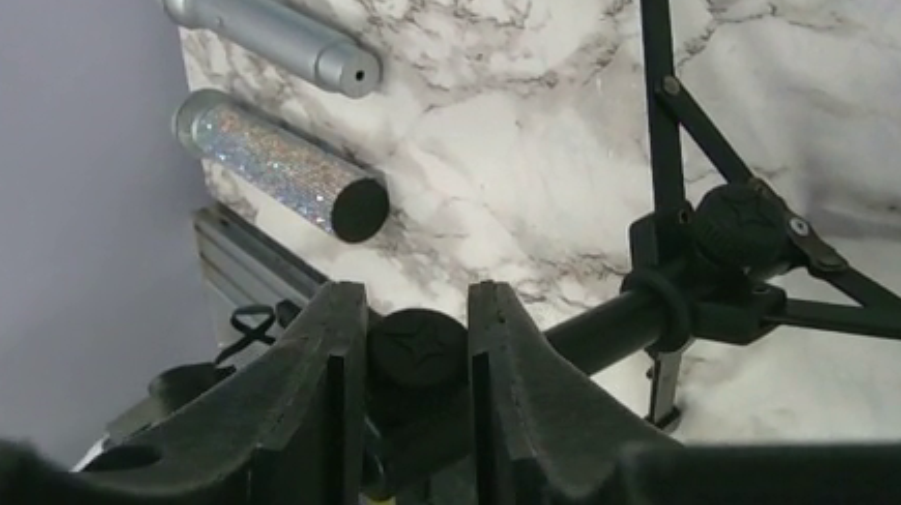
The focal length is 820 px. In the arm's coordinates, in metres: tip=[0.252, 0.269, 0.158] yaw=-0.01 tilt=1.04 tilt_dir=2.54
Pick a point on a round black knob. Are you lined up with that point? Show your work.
Round black knob: pixel (413, 361)
Spot straight below the gripper: (749, 189)
Gap right in the picture ≈ 0.005 m, ignoring height (the point only appears left of the landing spot because of the viewpoint)
Gap up in the picture ≈ -0.008 m
Picture right, in the arm's axes = (cos(yaw), sin(yaw)) = (cos(-0.01), sin(-0.01)) = (1.000, -0.010)
Picture up, in the arm's axes = (-sin(yaw), cos(yaw)) = (0.010, 1.000)
Move = gap right × picture right + gap up × picture up = 0.005 × (1.000, -0.010) + (-0.008) × (0.010, 1.000) = (0.005, -0.008) m
Goal = tip + move = (0.252, 0.269) + (0.005, -0.008) = (0.257, 0.261) m
Distance to move = √(0.005² + (-0.008)²) = 0.009 m
Lined up (within 0.02 m)? 0.009 < 0.02, so yes
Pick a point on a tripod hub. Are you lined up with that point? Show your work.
Tripod hub: pixel (730, 241)
Spot straight below the gripper: (749, 189)
Gap right in the picture ≈ 0.001 m
Gap up in the picture ≈ -0.012 m
Picture right, in the arm's axes = (cos(yaw), sin(yaw)) = (cos(-0.01), sin(-0.01)) = (1.000, -0.010)
Picture up, in the arm's axes = (-sin(yaw), cos(yaw)) = (0.010, 1.000)
Move = gap right × picture right + gap up × picture up = 0.001 × (1.000, -0.010) + (-0.012) × (0.010, 1.000) = (0.001, -0.012) m
Goal = tip + move = (0.252, 0.269) + (0.001, -0.012) = (0.253, 0.257) m
Distance to move = √(0.001² + (-0.012)²) = 0.012 m
Lined up (within 0.02 m)? 0.012 < 0.02, so yes
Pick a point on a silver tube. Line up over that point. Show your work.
Silver tube: pixel (266, 27)
Spot straight below the gripper: (749, 189)
Gap right in the picture ≈ -0.327 m
Gap up in the picture ≈ -0.005 m, ignoring height (the point only appears above the landing spot because of the viewpoint)
Picture right, in the arm's axes = (cos(yaw), sin(yaw)) = (cos(-0.01), sin(-0.01)) = (1.000, -0.010)
Picture up, in the arm's axes = (-sin(yaw), cos(yaw)) = (0.010, 1.000)
Move = gap right × picture right + gap up × picture up = -0.327 × (1.000, -0.010) + (-0.005) × (0.010, 1.000) = (-0.327, -0.002) m
Goal = tip + move = (0.252, 0.269) + (-0.327, -0.002) = (-0.075, 0.267) m
Distance to move = √((-0.327)² + (-0.002)²) = 0.327 m
Already lined up (within 0.02 m)? 0.327 ≥ 0.02, so no
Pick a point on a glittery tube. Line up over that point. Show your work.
Glittery tube: pixel (286, 166)
Spot straight below the gripper: (749, 189)
Gap right in the picture ≈ -0.312 m
Gap up in the picture ≈ -0.084 m, ignoring height (the point only appears above the landing spot because of the viewpoint)
Picture right, in the arm's axes = (cos(yaw), sin(yaw)) = (cos(-0.01), sin(-0.01)) = (1.000, -0.010)
Picture up, in the arm's axes = (-sin(yaw), cos(yaw)) = (0.010, 1.000)
Move = gap right × picture right + gap up × picture up = -0.312 × (1.000, -0.010) + (-0.084) × (0.010, 1.000) = (-0.313, -0.081) m
Goal = tip + move = (0.252, 0.269) + (-0.313, -0.081) = (-0.061, 0.188) m
Distance to move = √((-0.313)² + (-0.081)²) = 0.323 m
Already lined up (within 0.02 m)? 0.323 ≥ 0.02, so no
